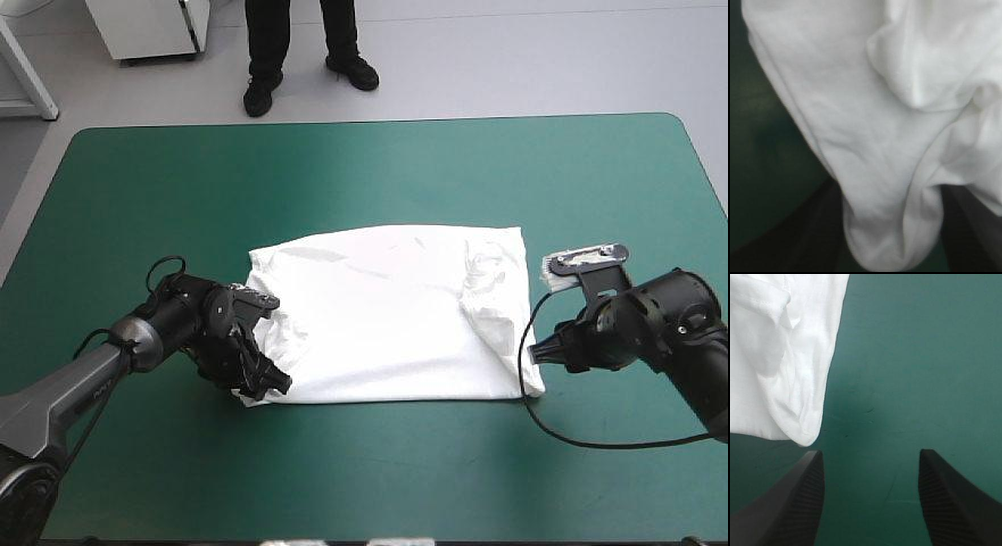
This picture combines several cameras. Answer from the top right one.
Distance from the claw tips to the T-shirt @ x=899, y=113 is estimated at 38 millimetres.
